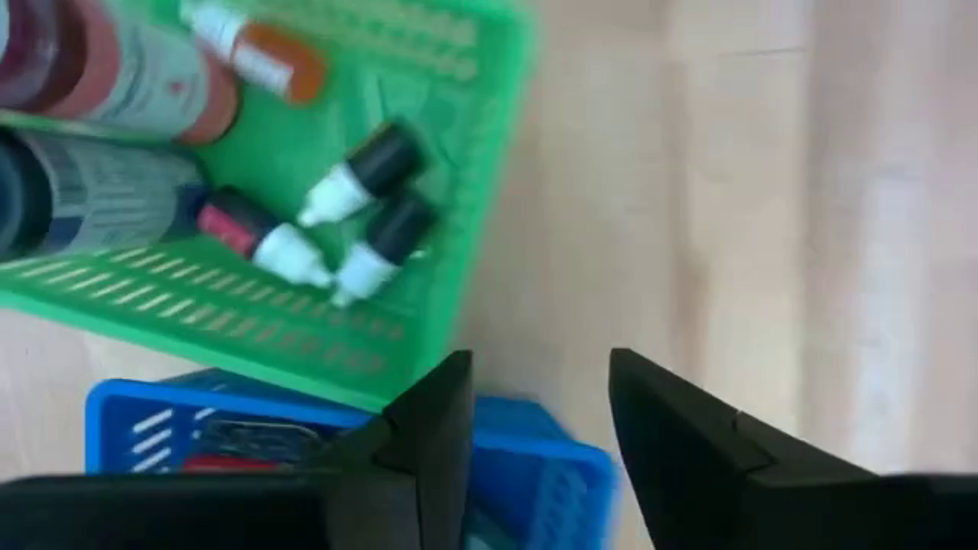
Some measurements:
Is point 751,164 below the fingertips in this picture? no
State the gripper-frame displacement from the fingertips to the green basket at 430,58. 3.2 cm left, then 6.9 cm up, then 8.6 cm forward
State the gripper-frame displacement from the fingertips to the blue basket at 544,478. 0.9 cm right, then 8.0 cm down, then 5.4 cm forward
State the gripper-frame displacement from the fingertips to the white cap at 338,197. 6.2 cm left, then 2.5 cm up, then 6.7 cm forward
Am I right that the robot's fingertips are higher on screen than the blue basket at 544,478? yes
